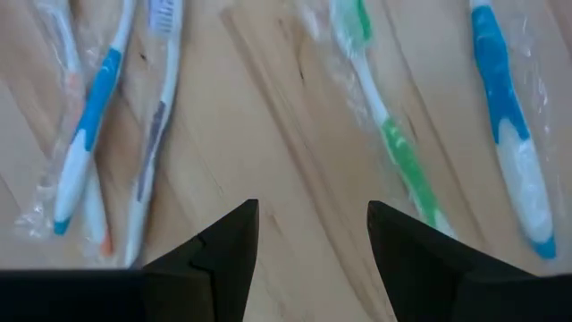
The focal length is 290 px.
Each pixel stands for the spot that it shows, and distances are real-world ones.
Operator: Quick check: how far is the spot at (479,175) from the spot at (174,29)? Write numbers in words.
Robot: Seven inches
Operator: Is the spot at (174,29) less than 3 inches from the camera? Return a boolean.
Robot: False
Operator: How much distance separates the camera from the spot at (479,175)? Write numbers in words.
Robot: Six inches
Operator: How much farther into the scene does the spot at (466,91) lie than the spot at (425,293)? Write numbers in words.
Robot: Three inches
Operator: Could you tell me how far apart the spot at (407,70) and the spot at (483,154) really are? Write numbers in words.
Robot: Two inches
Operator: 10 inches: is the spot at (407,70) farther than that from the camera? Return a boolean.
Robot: False
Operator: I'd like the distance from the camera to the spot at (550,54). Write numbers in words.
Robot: Five inches
